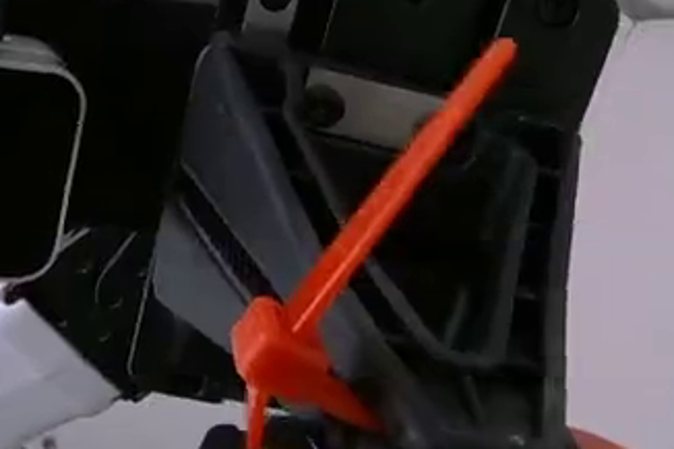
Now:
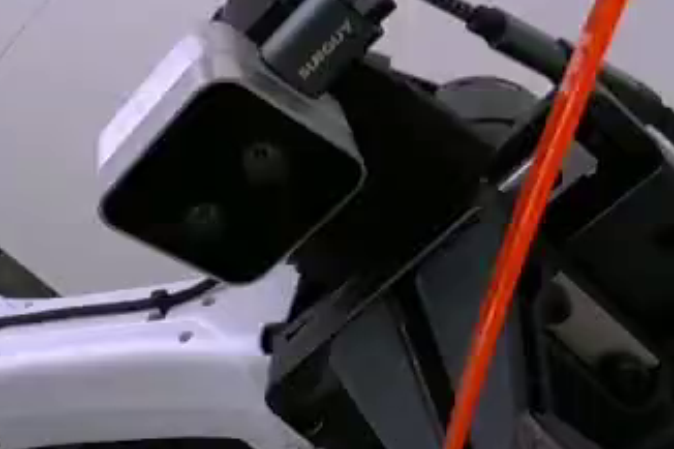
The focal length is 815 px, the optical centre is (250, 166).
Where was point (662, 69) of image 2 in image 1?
hidden
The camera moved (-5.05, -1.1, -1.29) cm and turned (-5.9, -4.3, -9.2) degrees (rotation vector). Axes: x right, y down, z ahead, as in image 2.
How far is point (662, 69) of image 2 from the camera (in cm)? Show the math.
Match in image 1: hidden, so can't triangulate
Depth by eye ≈ 87.7 cm
